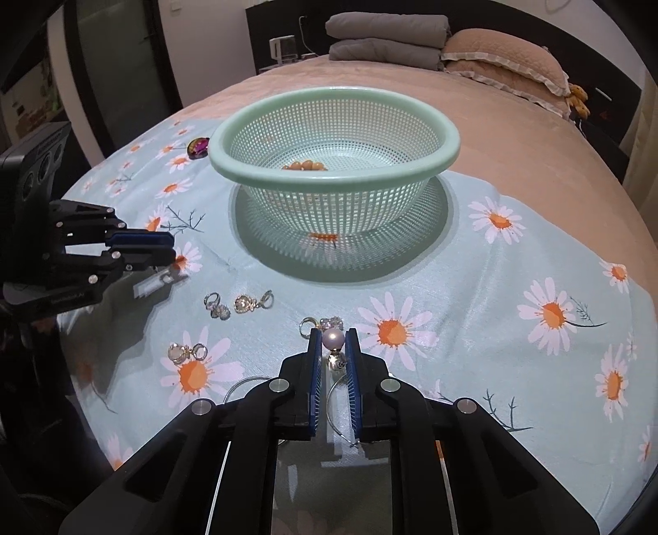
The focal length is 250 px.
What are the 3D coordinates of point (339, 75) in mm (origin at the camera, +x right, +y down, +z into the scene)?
(36, -638, 629)

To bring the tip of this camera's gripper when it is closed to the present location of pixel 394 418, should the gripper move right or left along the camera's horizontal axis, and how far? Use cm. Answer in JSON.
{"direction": "right", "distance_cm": 1.9}

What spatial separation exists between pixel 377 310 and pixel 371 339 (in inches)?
0.84

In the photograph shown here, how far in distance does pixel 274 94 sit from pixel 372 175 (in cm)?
58.6

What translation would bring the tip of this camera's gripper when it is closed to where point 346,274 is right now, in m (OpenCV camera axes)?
(0.012, -0.036, 0.053)

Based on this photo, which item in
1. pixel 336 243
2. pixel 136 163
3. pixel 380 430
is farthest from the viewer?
pixel 136 163

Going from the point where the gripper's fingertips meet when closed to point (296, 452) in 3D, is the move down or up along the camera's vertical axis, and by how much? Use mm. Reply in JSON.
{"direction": "down", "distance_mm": 58}

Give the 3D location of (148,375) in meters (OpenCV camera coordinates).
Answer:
(-0.129, 0.072, 0.137)

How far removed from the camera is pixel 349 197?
14.2cm

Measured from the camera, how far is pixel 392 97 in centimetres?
22.0

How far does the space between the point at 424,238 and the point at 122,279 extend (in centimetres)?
28.1

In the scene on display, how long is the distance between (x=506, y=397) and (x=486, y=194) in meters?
0.19

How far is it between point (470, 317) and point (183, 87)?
213.7cm

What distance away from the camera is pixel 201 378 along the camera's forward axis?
5.39 inches

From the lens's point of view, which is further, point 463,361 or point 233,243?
point 233,243

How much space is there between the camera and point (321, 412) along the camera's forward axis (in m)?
0.12

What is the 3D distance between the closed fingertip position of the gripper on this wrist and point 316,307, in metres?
0.04

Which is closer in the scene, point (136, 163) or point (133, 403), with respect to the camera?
point (133, 403)

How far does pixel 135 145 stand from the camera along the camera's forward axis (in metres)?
0.47

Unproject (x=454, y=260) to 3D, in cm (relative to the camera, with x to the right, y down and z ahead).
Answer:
(9.7, -1.0, 17.8)

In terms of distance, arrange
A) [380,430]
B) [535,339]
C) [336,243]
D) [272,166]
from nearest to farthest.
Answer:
[380,430]
[535,339]
[336,243]
[272,166]

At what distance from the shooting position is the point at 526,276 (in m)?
0.16

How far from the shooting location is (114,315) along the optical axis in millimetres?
167

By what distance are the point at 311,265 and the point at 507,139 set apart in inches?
16.74

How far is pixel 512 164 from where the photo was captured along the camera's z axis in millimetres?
262

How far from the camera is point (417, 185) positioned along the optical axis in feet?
0.53
